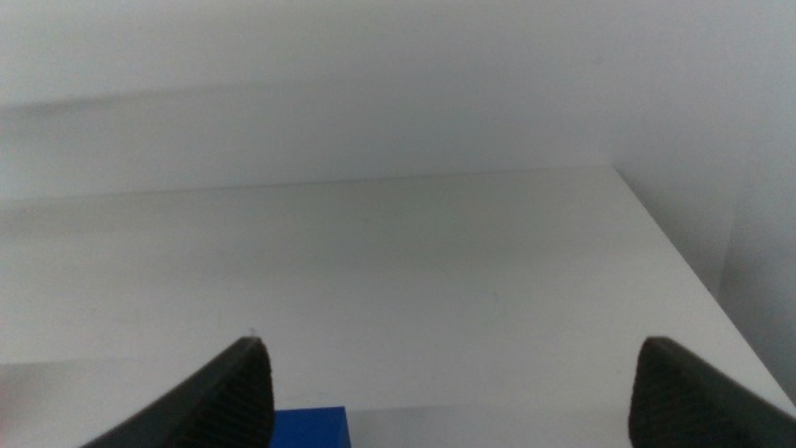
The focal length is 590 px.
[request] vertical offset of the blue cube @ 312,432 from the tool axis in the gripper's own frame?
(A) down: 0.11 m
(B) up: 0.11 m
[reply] A
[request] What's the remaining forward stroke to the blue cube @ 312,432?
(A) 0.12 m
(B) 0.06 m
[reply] A
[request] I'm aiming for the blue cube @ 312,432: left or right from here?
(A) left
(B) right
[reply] A
